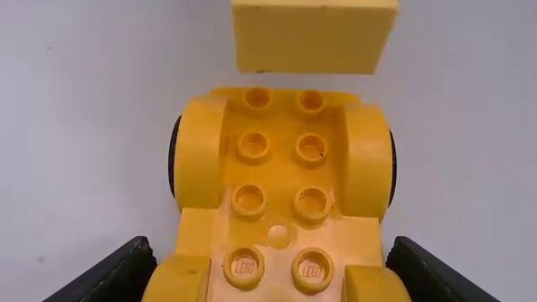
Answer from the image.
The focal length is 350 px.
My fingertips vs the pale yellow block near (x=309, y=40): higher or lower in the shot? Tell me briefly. The fingertips are lower in the shot.
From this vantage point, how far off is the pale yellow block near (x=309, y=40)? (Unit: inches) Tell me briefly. Around 2.9 inches.
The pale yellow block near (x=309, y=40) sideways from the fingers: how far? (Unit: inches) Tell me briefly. From here, 0.3 inches right.
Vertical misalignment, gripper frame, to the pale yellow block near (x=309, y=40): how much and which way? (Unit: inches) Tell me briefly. A correction of 2.2 inches up.
